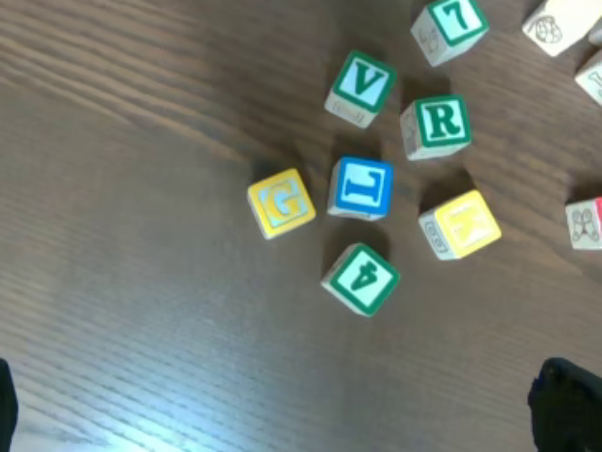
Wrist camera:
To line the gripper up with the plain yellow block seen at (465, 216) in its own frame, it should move 0.11 meters right and 0.07 meters down.
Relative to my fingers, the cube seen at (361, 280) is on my right.
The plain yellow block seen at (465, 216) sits 0.24 meters from the gripper's fingertips.
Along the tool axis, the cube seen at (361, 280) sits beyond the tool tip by 0.18 meters.
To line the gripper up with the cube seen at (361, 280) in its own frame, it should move 0.05 meters right and 0.10 meters down.
